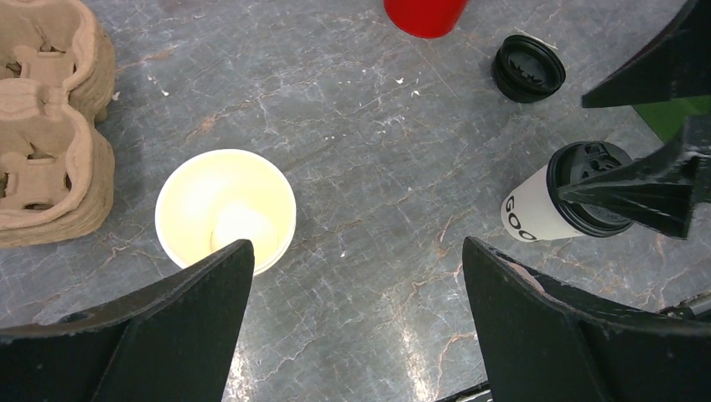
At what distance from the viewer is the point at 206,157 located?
0.243 m

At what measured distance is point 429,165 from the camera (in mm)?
422

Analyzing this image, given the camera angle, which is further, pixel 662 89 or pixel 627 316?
pixel 662 89

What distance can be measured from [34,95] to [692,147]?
0.424 meters

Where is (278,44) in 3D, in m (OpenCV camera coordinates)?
(-0.098, -0.188, 0.431)

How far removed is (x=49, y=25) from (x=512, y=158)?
1.618ft

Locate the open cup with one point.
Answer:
(227, 209)

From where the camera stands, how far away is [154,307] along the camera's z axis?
8.0cm

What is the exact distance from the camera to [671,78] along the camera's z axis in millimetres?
254

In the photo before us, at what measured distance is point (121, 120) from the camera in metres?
0.369

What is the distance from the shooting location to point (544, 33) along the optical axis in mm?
523

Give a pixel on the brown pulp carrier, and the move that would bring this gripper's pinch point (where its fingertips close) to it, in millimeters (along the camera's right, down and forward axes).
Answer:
(47,126), offset (-248, -79, 136)

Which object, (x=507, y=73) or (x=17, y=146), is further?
(x=507, y=73)

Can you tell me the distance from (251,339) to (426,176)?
0.250m

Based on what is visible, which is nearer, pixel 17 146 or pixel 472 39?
pixel 17 146

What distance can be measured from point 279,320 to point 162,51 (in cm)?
32.0

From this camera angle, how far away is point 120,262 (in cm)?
33.0

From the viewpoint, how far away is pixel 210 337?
0.344 ft

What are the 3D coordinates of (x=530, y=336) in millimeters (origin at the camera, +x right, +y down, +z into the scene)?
(42, 34, 90)
